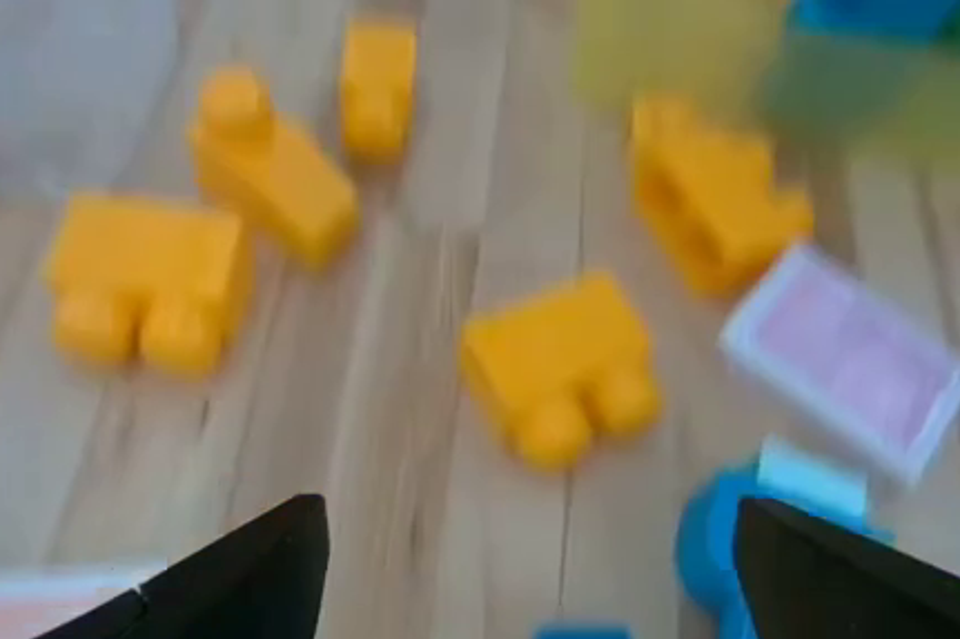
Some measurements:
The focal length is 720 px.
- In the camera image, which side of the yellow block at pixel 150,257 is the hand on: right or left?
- Right
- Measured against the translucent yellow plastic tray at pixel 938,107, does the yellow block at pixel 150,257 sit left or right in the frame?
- Left
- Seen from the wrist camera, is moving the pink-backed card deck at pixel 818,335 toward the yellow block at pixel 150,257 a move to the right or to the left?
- Left
